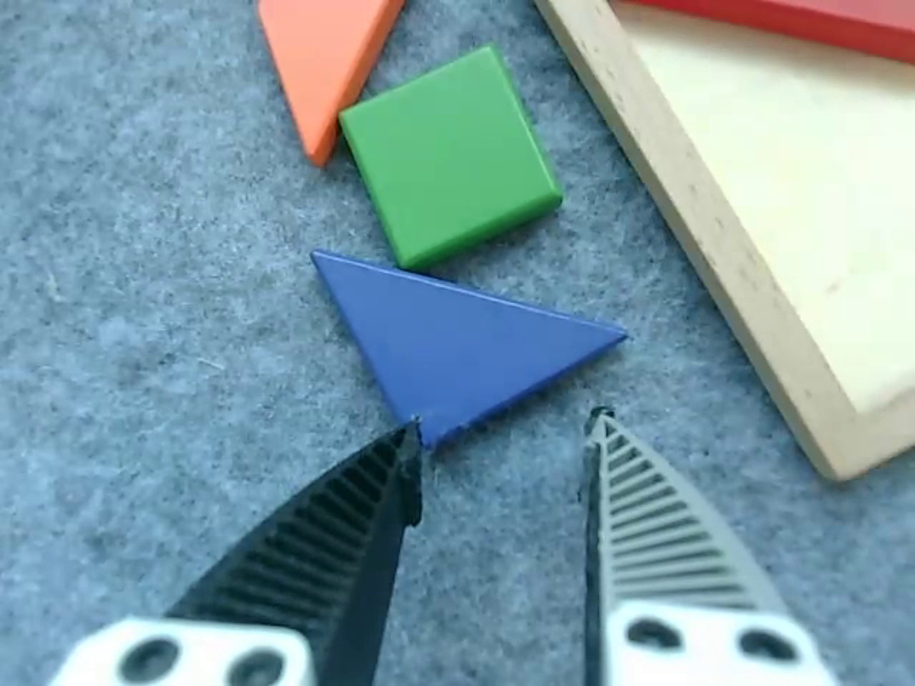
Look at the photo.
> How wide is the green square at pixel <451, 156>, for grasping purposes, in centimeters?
3.4 cm wide.
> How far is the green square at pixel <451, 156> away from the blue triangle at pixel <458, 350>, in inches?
They're about 1.5 in apart.
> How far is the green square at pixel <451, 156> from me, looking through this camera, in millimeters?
127 mm.
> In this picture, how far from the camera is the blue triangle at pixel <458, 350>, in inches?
Close to 4.9 in.
